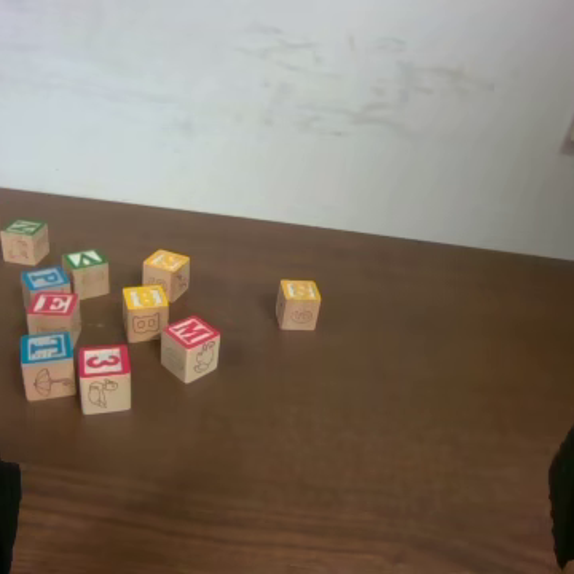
Edge to edge, how wide is the red-faced cube at (102, 367) in cm? Tell me briefly. The width across the red-faced cube at (102, 367) works out to 2.9 cm.
So how long's the red-faced cube at (102, 367) in cm? Tell me briefly. The maximum extent of the red-faced cube at (102, 367) is roughly 4.1 cm.
What is the depth value of the yellow-faced cube at (166, 265) in cm? Tell me briefly. The distance between the lens and the yellow-faced cube at (166, 265) is 43.9 cm.
The red-faced cube at (102, 367) is how far from the camera in cm? Tell me briefly. In camera coordinates, the red-faced cube at (102, 367) has a depth of 32.0 cm.
